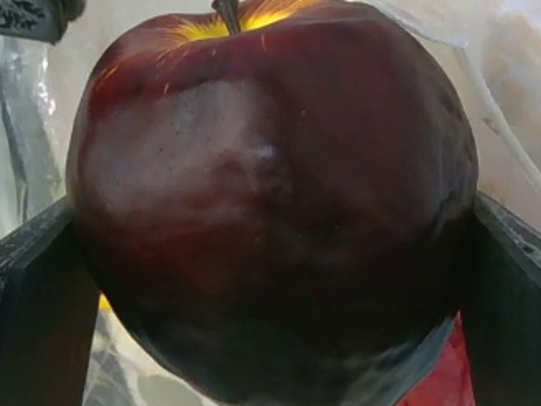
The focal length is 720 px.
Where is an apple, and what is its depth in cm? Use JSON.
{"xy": [269, 172], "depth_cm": 10.0}
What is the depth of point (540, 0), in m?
0.36
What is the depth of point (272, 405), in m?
0.12
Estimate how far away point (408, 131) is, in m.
0.11
